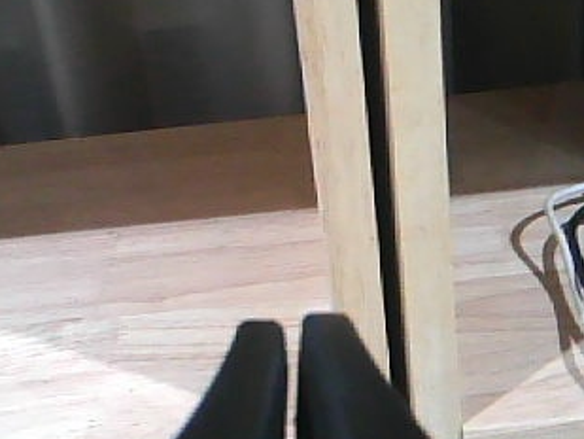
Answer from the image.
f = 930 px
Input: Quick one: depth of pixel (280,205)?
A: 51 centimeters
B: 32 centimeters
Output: A
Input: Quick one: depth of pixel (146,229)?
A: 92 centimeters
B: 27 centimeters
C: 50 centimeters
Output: C
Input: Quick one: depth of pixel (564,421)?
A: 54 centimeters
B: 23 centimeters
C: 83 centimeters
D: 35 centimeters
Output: D
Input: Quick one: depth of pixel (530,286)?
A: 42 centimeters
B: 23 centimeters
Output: A
